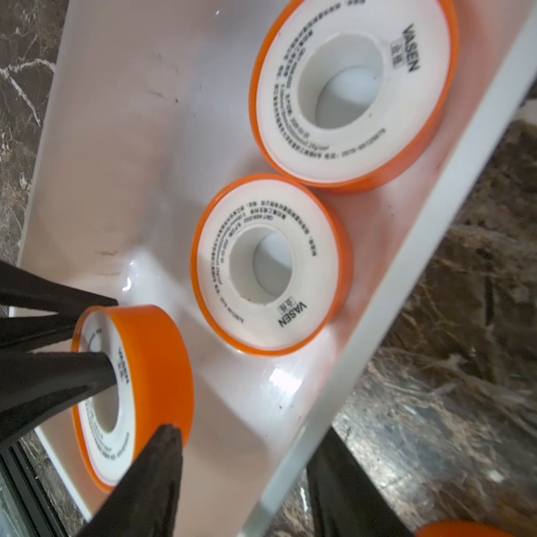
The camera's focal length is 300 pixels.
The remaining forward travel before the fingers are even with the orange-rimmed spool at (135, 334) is 1.3 inches.
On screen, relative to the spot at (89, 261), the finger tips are lower.
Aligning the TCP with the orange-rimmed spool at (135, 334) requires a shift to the left.
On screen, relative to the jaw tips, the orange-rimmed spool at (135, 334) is higher.
